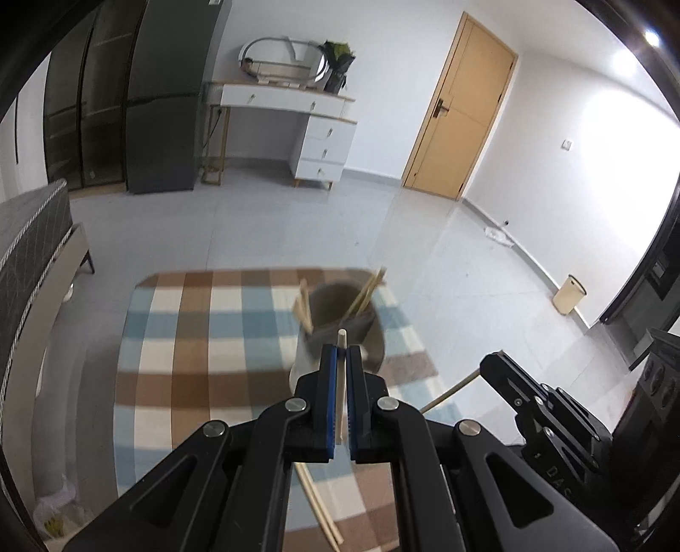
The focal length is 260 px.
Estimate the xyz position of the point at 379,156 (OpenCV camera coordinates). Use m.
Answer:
(0.377, -1.252, 2.214)

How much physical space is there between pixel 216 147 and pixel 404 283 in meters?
1.702

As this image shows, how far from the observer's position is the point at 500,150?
2215 millimetres

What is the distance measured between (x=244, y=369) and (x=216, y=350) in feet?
0.196

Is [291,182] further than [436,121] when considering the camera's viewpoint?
No

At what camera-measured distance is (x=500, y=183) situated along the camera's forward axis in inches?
91.07

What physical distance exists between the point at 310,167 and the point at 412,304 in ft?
3.799

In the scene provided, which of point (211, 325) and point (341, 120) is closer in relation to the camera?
point (211, 325)

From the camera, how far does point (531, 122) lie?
1730 millimetres

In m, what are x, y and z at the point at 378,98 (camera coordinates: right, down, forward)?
(0.333, -1.619, 1.770)

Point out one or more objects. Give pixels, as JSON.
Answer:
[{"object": "grey divided utensil holder", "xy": [323, 341]}]

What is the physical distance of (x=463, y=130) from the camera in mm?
2165

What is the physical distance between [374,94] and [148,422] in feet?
7.884

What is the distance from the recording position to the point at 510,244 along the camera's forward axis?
7.316 feet

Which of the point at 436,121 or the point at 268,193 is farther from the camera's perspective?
the point at 436,121

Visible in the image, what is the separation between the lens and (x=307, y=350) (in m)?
0.288

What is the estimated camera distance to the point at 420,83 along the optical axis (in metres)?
1.719

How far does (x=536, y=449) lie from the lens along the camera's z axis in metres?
0.083
